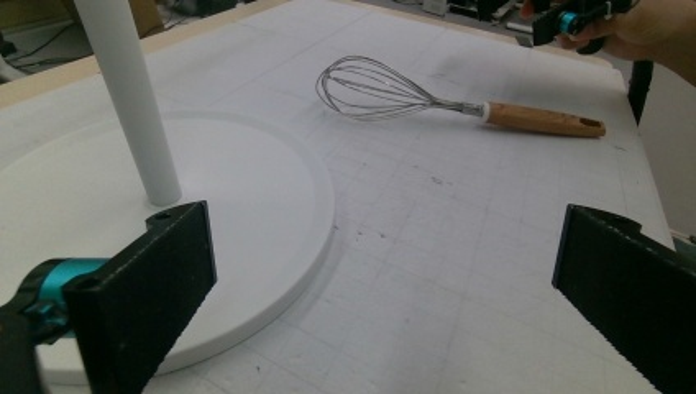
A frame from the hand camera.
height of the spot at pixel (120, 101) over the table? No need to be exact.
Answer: Approx. 77mm.
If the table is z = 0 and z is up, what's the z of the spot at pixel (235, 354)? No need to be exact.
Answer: Approx. 0mm.
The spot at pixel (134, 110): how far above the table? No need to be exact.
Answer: Approx. 72mm.
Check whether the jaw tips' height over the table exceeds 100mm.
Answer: No.
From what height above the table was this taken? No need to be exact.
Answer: Approx. 165mm.
